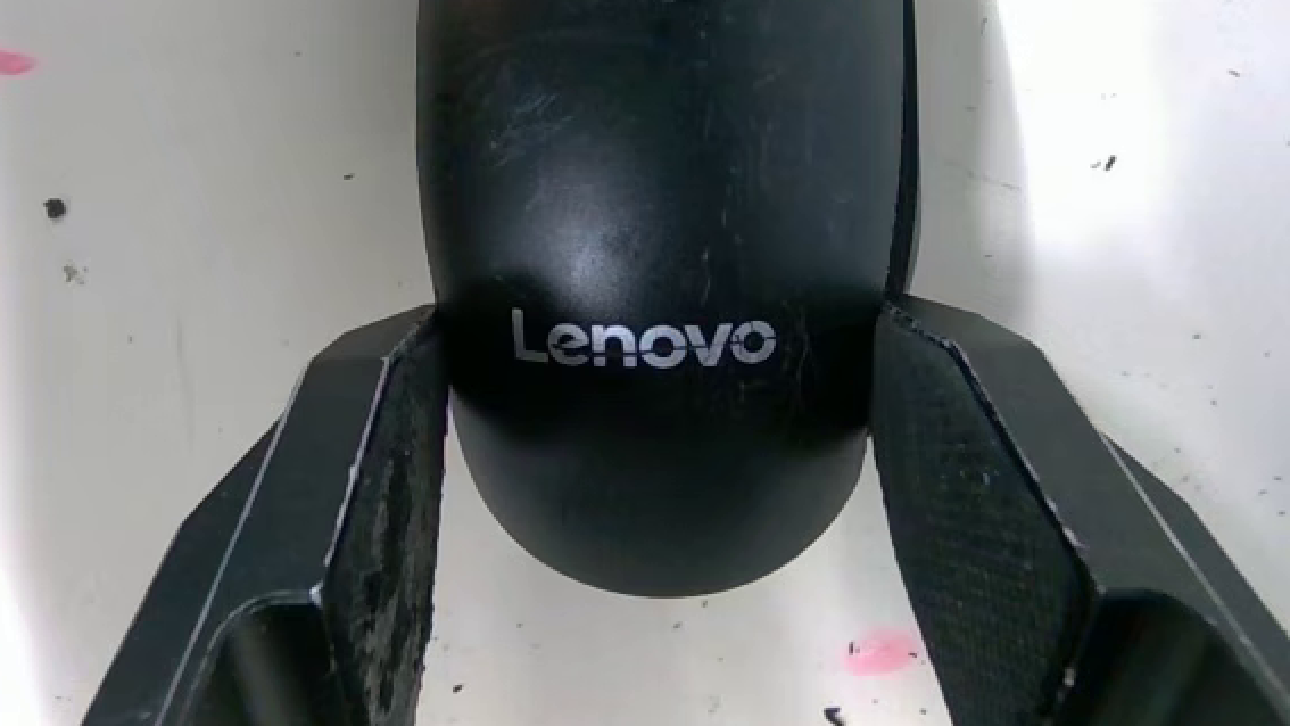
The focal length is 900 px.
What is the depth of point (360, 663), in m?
0.06
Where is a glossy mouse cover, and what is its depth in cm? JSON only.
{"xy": [665, 12], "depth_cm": 8.6}
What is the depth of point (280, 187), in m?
0.13
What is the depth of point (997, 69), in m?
0.12
